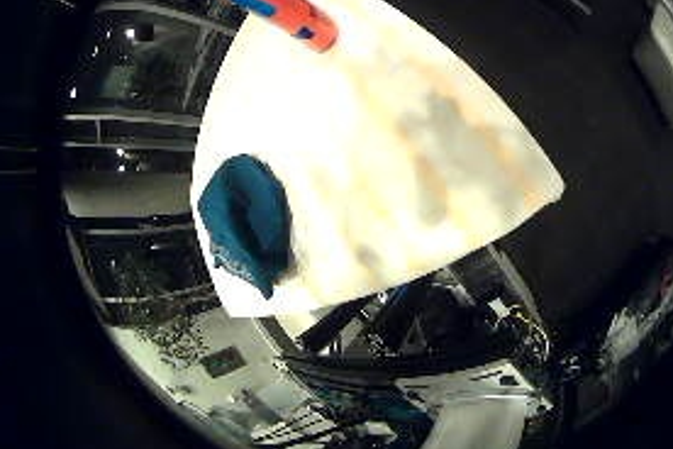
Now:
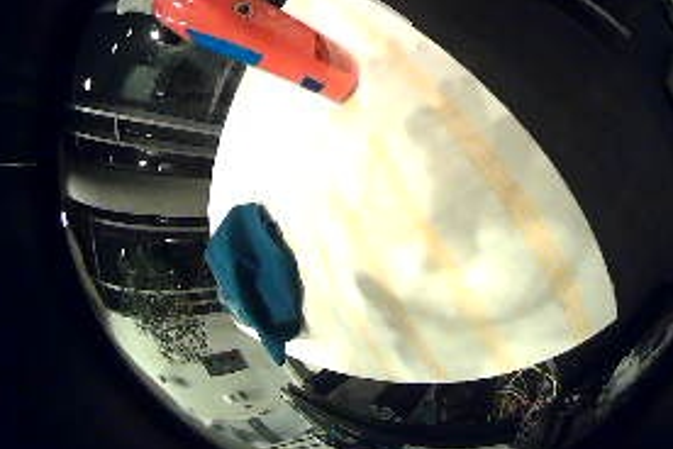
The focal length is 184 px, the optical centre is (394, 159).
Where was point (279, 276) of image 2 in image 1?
[269, 206]
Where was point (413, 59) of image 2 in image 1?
[377, 17]
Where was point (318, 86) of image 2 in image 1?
[309, 35]
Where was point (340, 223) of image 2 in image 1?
[323, 137]
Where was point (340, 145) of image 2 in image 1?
[324, 80]
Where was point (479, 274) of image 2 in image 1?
[425, 145]
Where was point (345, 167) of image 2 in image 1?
[327, 94]
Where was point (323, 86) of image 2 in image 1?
[313, 34]
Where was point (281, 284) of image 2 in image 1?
[271, 212]
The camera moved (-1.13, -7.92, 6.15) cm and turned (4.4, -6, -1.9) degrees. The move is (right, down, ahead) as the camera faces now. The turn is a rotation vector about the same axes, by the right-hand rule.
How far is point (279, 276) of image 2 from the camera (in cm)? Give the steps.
Match in image 1: (269, 206)
Lens distortion: too large to triangulate
Estimated depth ~ 19.8 cm
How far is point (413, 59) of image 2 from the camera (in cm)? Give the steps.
Match in image 1: (377, 17)
Lens distortion: too large to triangulate
Estimated depth ~ 15.8 cm
